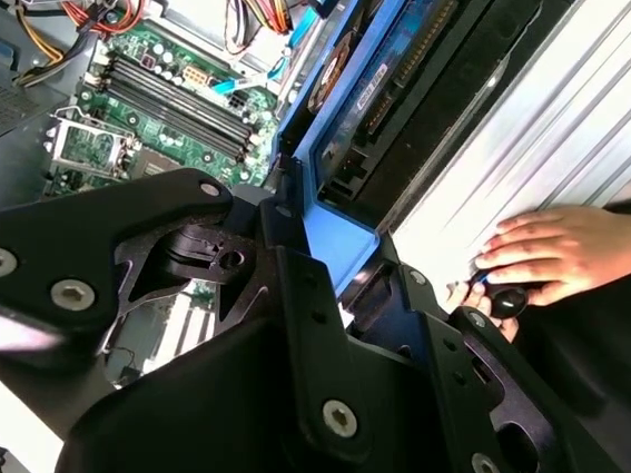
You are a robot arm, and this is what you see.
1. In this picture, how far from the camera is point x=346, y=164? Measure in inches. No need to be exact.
about 5 inches
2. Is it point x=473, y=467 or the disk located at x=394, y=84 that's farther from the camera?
the disk located at x=394, y=84
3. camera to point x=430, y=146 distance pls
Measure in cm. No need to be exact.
about 13 centimeters
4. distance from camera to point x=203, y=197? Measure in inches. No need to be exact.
about 4 inches
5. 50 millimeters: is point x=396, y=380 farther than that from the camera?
yes
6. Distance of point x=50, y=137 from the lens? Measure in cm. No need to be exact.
about 38 centimeters
